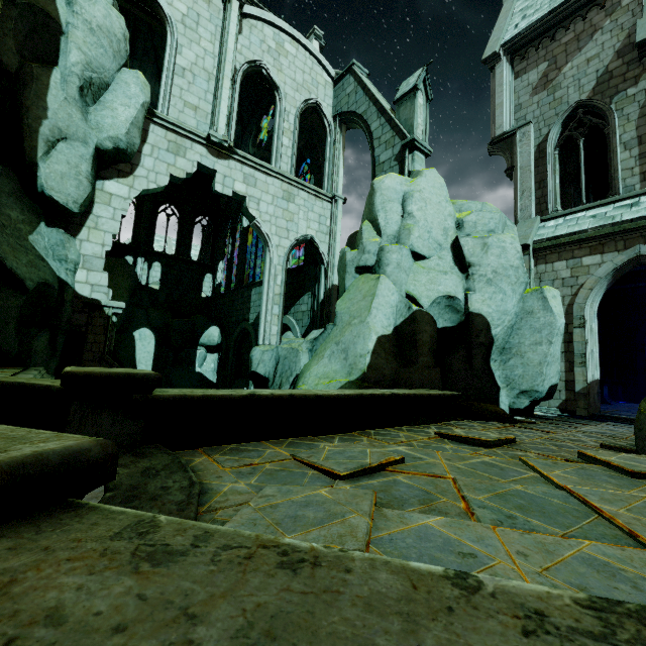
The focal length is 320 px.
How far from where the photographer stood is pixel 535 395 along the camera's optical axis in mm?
9422

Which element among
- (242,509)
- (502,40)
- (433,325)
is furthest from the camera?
(502,40)

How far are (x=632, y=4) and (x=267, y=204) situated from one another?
15.1 metres

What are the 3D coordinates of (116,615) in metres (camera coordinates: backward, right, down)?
(-0.61, -0.39, 0.56)

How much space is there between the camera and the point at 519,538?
230cm

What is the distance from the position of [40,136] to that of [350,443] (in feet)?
33.9

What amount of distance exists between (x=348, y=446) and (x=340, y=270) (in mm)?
7992

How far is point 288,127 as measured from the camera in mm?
14516

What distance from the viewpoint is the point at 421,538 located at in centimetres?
218

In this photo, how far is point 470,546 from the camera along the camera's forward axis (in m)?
2.12

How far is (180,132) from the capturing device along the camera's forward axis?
36.9ft

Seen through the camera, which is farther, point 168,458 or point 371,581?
point 168,458

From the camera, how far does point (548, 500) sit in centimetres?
311

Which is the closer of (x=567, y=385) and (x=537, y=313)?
(x=537, y=313)

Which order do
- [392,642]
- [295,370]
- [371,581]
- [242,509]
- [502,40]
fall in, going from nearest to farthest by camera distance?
[392,642], [371,581], [242,509], [295,370], [502,40]

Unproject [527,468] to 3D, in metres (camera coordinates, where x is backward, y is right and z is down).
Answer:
(-4.22, 2.67, 1.91)

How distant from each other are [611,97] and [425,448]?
49.5 ft

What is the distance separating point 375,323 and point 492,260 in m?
4.18

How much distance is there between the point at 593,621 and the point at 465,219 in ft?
38.3

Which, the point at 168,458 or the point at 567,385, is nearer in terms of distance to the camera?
the point at 168,458

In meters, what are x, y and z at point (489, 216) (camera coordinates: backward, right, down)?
(-10.77, 5.54, -3.55)

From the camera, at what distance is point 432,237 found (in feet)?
34.2

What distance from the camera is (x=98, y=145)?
9203mm
